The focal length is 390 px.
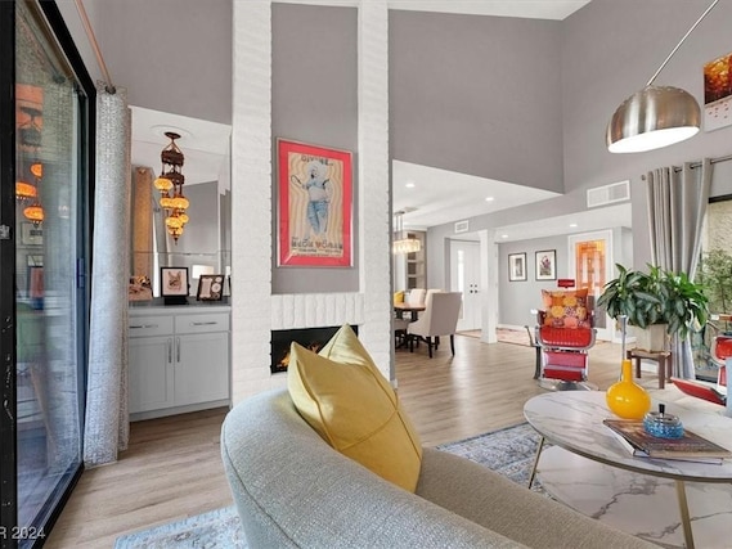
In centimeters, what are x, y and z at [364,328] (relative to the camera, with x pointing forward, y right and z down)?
(378, 0, 52)

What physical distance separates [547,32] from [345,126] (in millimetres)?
3731

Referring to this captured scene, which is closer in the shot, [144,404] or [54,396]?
[54,396]

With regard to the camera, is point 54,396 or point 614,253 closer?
point 54,396

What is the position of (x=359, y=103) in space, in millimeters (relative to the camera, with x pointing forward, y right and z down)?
(3827, -54, -1670)

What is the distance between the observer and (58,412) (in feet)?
6.81

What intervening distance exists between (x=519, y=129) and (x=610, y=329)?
13.7 feet

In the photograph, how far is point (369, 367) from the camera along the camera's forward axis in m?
1.16

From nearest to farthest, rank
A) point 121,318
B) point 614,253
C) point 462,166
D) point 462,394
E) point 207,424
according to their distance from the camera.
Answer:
point 121,318, point 207,424, point 462,394, point 462,166, point 614,253

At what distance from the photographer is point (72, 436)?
7.35 feet

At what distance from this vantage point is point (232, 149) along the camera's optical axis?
332 centimetres

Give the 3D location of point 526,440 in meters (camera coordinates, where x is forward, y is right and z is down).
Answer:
(2.50, 1.05, 1.08)

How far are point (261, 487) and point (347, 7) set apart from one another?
14.1ft

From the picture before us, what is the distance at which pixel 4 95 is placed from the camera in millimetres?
1383

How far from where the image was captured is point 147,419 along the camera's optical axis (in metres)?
3.13

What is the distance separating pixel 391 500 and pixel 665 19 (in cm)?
600

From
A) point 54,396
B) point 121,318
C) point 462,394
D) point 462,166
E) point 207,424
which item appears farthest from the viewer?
point 462,166

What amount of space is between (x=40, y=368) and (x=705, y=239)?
559cm

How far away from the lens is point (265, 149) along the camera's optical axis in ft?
11.1

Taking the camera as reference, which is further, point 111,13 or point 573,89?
point 573,89

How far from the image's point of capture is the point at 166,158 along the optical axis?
11.8 ft

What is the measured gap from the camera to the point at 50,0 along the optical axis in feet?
5.71

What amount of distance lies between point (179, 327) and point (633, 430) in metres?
3.02
